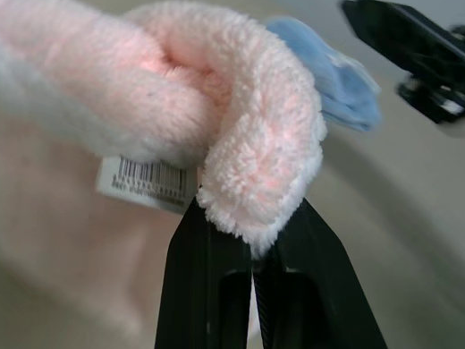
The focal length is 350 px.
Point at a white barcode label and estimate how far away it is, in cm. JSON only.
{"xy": [160, 185], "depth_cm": 8.4}
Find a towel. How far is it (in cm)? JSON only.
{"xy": [349, 91], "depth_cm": 45.0}
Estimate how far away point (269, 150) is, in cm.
6.4
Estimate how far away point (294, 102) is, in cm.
6.7
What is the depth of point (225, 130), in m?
0.070
